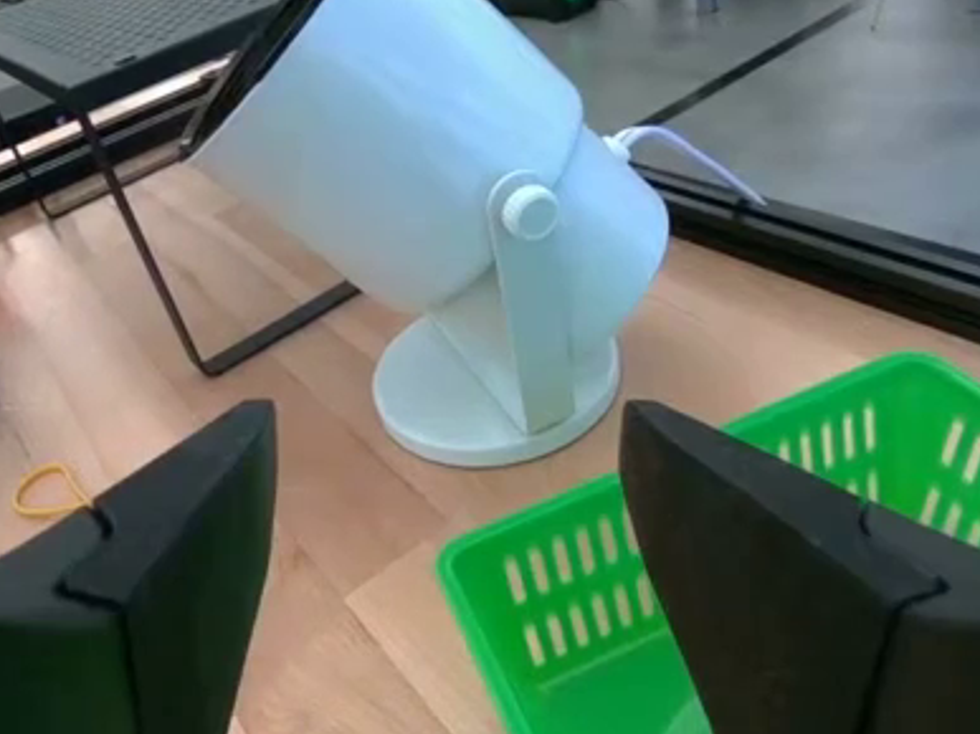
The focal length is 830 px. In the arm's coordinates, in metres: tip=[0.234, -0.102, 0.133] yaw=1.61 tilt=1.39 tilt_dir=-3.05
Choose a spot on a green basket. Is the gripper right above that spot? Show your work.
Green basket: pixel (900, 429)
Where the gripper would land: below the picture
Error right in the picture ≈ 0.114 m
Error up in the picture ≈ 0.099 m
Picture right, in the arm's axes = (cos(yaw), sin(yaw)) = (cos(1.61), sin(1.61)) = (-0.039, 0.999)
Picture up, in the arm's axes = (-sin(yaw), cos(yaw)) = (-0.999, -0.039)
Move = error right * picture right + error up * picture up = 0.114 * (-0.039, 0.999) + 0.099 * (-0.999, -0.039) = (-0.103, 0.110) m
Goal = tip + move = (0.234, -0.102) + (-0.103, 0.110) = (0.131, 0.008) m
Distance to move = sqrt((-0.103)^2 + 0.110^2) = 0.151 m
Lined up (within 0.02 m)? 0.151 >= 0.02, so no
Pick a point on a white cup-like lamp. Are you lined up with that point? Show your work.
White cup-like lamp: pixel (388, 127)
Where the gripper would land: below the picture
Error right in the picture ≈ -0.011 m
Error up in the picture ≈ 0.143 m
Picture right, in the arm's axes = (cos(yaw), sin(yaw)) = (cos(1.61), sin(1.61)) = (-0.039, 0.999)
Picture up, in the arm's axes = (-sin(yaw), cos(yaw)) = (-0.999, -0.039)
Move = error right * picture right + error up * picture up = -0.011 * (-0.039, 0.999) + 0.143 * (-0.999, -0.039) = (-0.142, -0.017) m
Goal = tip + move = (0.234, -0.102) + (-0.142, -0.017) = (0.092, -0.119) m
Distance to move = sqrt((-0.142)^2 + (-0.017)^2) = 0.143 m
Lined up (within 0.02 m)? 0.143 >= 0.02, so no
